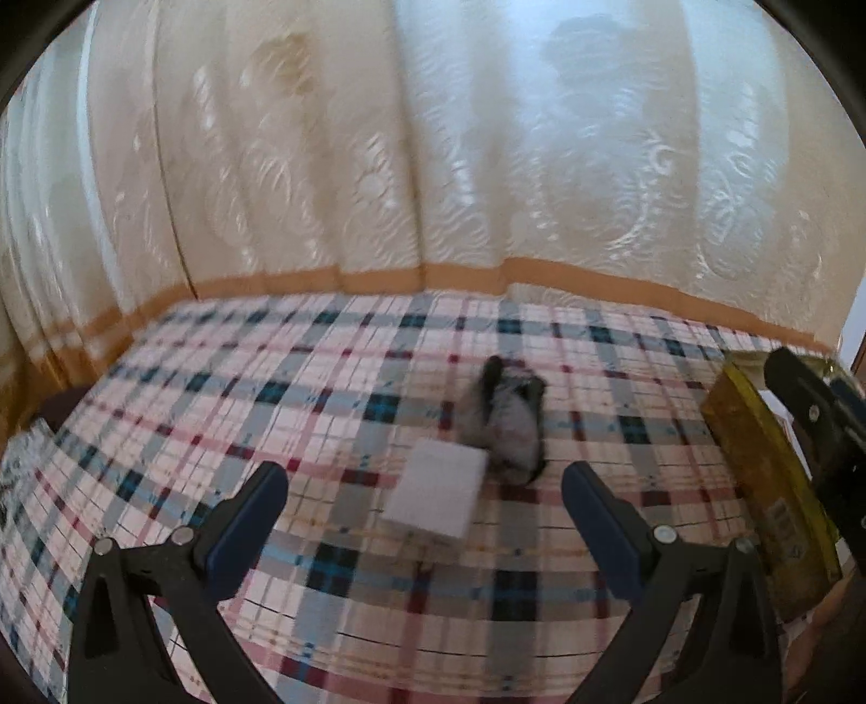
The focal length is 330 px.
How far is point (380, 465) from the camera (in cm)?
17.7
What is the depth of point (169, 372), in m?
0.25
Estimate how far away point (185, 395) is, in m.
0.23
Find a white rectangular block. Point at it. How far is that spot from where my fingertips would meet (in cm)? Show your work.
Where the fingertips would meet: at (423, 456), depth ≈ 13.1 cm
White rectangular block: at (434, 497), depth ≈ 13.7 cm
Forward = object depth − fingertip depth = 13.7 − 13.1 = 0.6 cm
Right of the fingertips ≈ 0.5 cm
Down from the fingertips ≈ 2.0 cm
Total distance = √(forward² + right² + down²) = √(0.6² + 0.5² + 2.0²) = 2.1 cm
